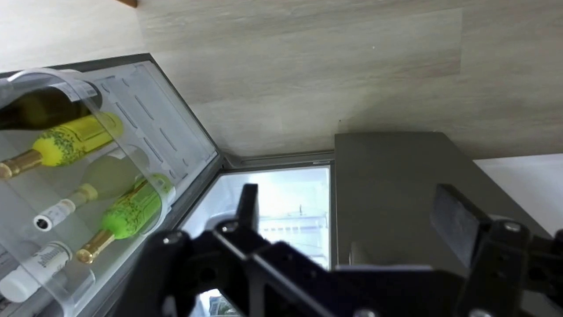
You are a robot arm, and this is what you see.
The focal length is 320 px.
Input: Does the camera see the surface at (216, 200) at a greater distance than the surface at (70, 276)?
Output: Yes.
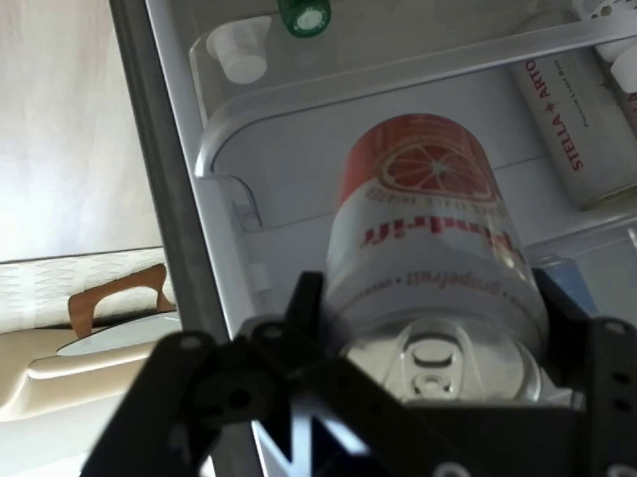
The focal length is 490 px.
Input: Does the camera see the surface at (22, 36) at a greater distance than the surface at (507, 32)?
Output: Yes.
